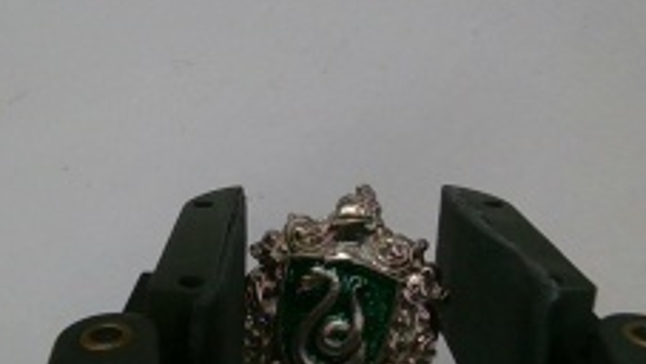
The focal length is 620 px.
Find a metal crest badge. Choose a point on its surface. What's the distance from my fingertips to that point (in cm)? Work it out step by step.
Where the fingertips would meet: at (354, 244), depth ≈ 11.2 cm
Metal crest badge: at (345, 291), depth ≈ 9.0 cm
Forward = object depth − fingertip depth = 9.0 − 11.2 = -2.2 cm
Right of the fingertips ≈ -0.3 cm
Down from the fingertips ≈ 0.6 cm
Distance = √(forward² + right² + down²) = √((-2.2)² + (-0.3)² + 0.6²) = 2.3 cm
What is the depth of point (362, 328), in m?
0.09
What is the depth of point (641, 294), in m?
0.17
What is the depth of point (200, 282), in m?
0.08
